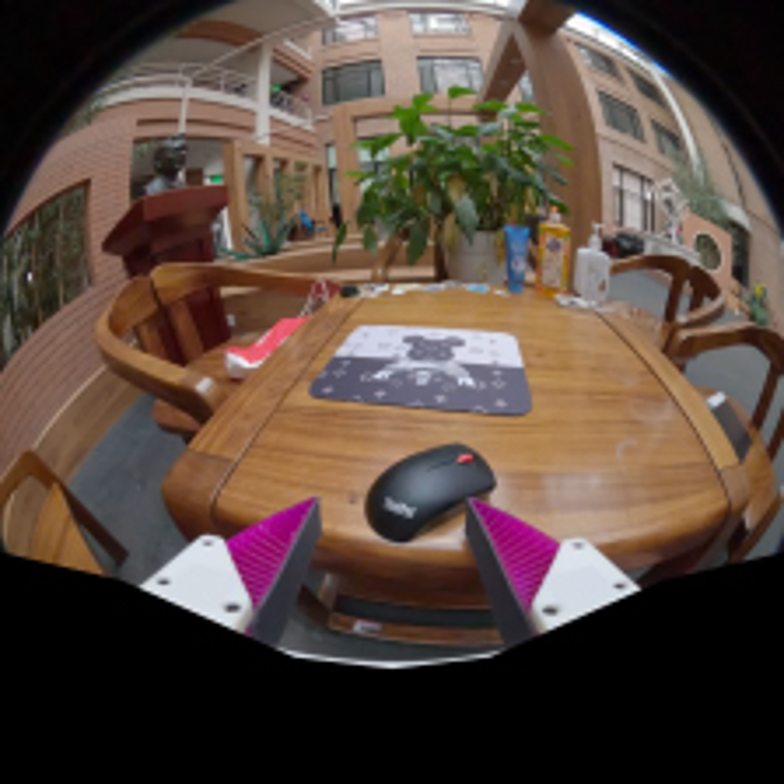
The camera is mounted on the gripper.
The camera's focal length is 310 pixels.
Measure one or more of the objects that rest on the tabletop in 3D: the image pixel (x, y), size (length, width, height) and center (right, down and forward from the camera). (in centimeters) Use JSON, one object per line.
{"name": "black computer mouse", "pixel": [421, 491], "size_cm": [9.1, 4.6, 2.8], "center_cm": [2.6, 7.2, 20.8]}

